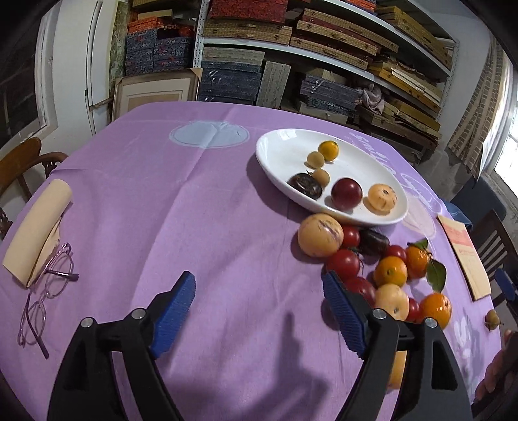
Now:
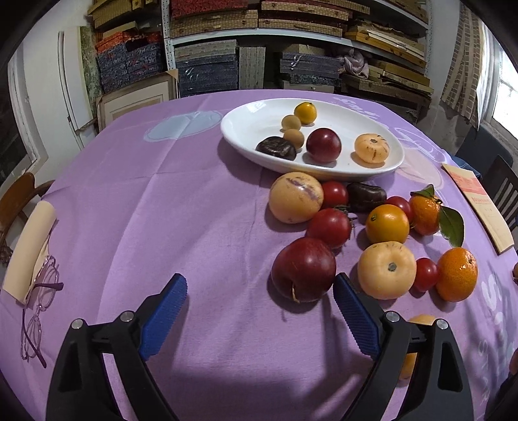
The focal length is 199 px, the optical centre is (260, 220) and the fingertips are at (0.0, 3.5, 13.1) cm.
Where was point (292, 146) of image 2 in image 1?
[320, 186]
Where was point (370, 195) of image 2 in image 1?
[378, 242]
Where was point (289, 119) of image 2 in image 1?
[315, 156]
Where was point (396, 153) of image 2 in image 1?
[402, 204]
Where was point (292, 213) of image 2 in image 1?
[317, 249]
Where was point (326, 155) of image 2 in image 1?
[348, 203]
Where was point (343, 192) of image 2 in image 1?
[356, 236]
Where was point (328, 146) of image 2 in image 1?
[352, 195]
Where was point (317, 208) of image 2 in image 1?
[337, 248]
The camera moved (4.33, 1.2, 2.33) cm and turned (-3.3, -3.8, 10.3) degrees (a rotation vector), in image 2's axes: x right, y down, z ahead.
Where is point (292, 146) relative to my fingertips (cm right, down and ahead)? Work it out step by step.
In image 1: (320, 186)
Lens distortion: small
Corrected for the turn = (320, 186) rotated by (3.3, 3.8, -10.3) degrees = (327, 161)
Parallax in x = 327 − 292 = 35 px
Pixels from centre = 327 − 260 = 67 px
Depth = (focal length × move right − pixels from centre × move ahead) ÷ parallax = (199 × 4.33 − 67 × 2.33) ÷ 35 = (861.67 − 156.11) ÷ 35 = 705.56 ÷ 35 = 20.2 cm
Right of the camera ≈ 3.5 cm
Down from the camera ≈ -8.0 cm
Offset = (right, down, depth) − fingertips = (3.5, -8.0, 20.2) − (0.0, 3.5, 13.1) = (3.5, -11.5, 7.1) cm
Would the fingertips close on that exact spot? no
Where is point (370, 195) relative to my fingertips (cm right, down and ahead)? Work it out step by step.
In image 1: (378, 242)
Lens distortion: too large to triangulate
Depth by eye ≈ 15.7 cm
Right of the camera ≈ 9.8 cm
Down from the camera ≈ -2.3 cm
Offset = (right, down, depth) − fingertips = (9.8, -2.3, 15.7) − (0.0, 3.5, 13.1) = (9.8, -5.8, 2.6) cm
Would the fingertips close on that exact spot? no
